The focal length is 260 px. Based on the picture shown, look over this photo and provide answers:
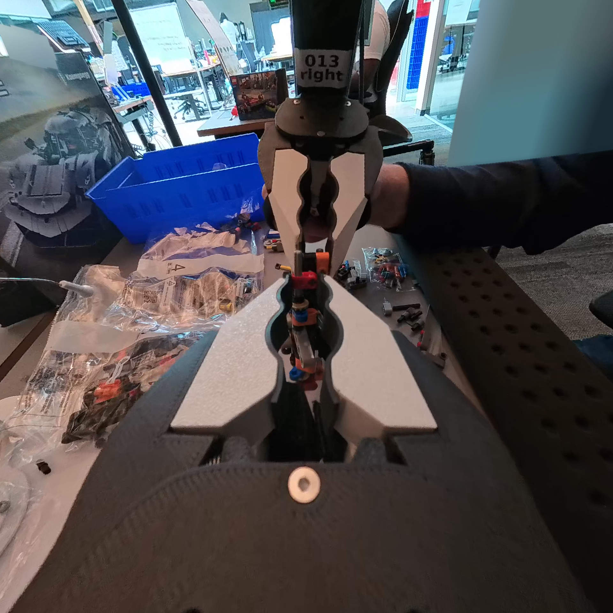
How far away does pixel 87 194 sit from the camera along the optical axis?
408 millimetres

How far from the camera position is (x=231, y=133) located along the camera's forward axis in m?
1.454

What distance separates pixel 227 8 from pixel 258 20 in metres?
0.539

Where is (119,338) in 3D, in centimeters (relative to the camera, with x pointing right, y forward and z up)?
(-21.5, 29.6, -3.7)

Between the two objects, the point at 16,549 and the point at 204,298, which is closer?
the point at 16,549

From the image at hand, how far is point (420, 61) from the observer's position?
3.630 metres

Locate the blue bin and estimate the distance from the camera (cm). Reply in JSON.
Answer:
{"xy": [185, 195], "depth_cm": 43.0}

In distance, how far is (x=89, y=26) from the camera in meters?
3.636

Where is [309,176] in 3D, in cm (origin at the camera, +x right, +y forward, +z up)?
(0.2, 18.8, 9.5)

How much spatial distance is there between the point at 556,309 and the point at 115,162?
162.0cm

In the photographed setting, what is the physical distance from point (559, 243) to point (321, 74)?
1.145 ft

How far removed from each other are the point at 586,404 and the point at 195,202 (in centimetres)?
53.4

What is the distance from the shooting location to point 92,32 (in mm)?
3595

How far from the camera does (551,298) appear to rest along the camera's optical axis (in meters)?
1.170

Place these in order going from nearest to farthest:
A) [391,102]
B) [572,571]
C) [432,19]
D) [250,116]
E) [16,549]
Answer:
[572,571] < [16,549] < [250,116] < [432,19] < [391,102]

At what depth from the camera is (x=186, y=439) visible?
61mm

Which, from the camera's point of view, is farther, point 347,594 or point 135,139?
point 135,139

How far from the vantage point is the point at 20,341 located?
34.0cm

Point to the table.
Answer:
(381, 232)

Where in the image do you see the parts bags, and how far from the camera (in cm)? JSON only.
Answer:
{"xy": [185, 291], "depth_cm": 33.8}
